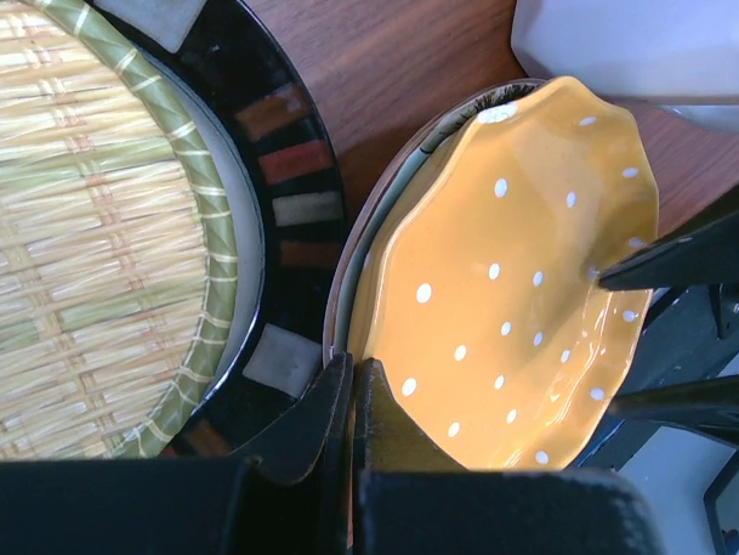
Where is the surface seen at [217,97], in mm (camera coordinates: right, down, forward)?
(-53, -63, 167)

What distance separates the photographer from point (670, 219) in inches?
14.09

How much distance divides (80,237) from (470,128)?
0.409 feet

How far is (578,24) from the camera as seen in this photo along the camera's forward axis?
19.6 centimetres

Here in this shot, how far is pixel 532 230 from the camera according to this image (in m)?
0.21

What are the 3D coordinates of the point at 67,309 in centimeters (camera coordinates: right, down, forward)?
(-9.5, 1.0, 15.1)

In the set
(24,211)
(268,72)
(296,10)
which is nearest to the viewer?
(24,211)

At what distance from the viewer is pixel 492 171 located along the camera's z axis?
0.18 metres

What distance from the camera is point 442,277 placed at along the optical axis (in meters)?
0.18

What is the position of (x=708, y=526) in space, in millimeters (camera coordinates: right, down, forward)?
(397, 292, 531)

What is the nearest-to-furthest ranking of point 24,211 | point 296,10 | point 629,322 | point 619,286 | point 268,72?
point 24,211 < point 268,72 < point 296,10 < point 619,286 < point 629,322

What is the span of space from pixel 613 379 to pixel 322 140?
202mm

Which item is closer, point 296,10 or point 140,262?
point 140,262

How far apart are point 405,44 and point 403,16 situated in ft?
0.04

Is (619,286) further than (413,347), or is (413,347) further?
(619,286)

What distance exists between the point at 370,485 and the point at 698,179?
1.409 feet

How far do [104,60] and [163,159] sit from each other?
29 millimetres

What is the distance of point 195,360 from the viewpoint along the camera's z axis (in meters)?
0.17

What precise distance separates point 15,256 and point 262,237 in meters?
0.08

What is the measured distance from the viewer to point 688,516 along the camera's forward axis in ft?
1.64

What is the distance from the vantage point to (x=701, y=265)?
0.649 ft

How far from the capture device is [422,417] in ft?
0.65

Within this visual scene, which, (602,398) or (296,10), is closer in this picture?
(296,10)
